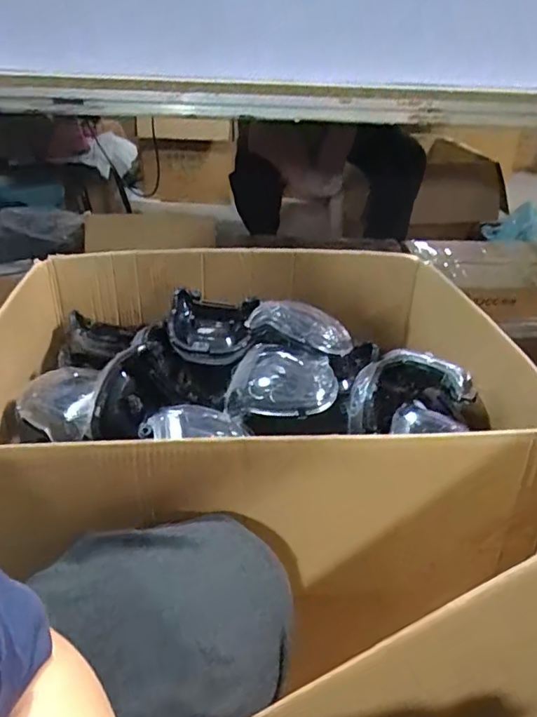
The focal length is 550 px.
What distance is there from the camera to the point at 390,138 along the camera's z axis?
65.08 inches

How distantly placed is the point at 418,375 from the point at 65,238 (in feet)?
3.341

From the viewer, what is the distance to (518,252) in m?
1.561

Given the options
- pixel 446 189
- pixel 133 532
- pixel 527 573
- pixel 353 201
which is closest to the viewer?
pixel 527 573

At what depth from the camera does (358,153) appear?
5.508ft

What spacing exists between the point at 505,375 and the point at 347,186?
111.9 centimetres

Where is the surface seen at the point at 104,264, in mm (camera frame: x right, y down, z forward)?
(-261, -149, 872)

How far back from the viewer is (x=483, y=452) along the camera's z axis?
0.538 metres

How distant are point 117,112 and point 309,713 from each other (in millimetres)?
846

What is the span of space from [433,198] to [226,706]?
1587 millimetres

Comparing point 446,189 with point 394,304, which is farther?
point 446,189

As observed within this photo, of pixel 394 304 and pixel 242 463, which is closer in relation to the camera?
pixel 242 463

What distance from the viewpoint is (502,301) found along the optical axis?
1379mm

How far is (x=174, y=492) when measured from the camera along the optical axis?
0.537 m

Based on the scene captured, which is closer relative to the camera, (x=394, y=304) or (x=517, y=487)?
(x=517, y=487)

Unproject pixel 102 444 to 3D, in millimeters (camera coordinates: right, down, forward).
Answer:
(-153, 79, 509)

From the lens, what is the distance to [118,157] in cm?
183.4

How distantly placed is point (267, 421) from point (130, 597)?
28.5 cm

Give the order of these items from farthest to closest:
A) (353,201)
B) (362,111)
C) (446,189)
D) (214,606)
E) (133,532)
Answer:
(353,201)
(446,189)
(362,111)
(133,532)
(214,606)

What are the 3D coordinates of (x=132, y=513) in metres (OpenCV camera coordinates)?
(-0.134, 0.151, 0.539)

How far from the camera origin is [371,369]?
68.6 centimetres

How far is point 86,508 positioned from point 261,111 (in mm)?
647

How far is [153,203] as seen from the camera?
2188mm
